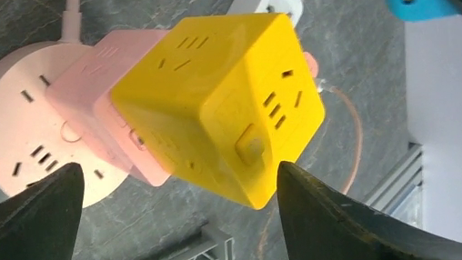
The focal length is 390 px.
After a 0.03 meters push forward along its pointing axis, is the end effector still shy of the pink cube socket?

yes

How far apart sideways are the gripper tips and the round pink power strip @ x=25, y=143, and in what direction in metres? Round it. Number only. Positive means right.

-0.08

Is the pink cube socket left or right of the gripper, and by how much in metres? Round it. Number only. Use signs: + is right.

-0.05

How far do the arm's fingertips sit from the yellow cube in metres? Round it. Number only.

0.03

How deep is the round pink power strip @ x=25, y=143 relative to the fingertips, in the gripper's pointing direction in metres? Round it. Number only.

0.05

